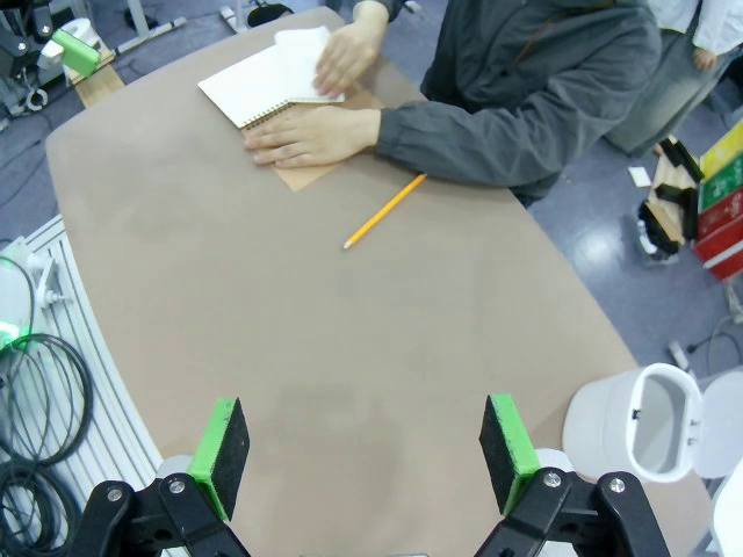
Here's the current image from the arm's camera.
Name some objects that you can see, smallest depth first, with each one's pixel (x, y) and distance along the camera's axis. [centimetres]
green box: [78, 55], 18.1 cm
white plastic container: [654, 422], 44.9 cm
brown paper sheet: [358, 99], 62.9 cm
red box: [719, 244], 160.2 cm

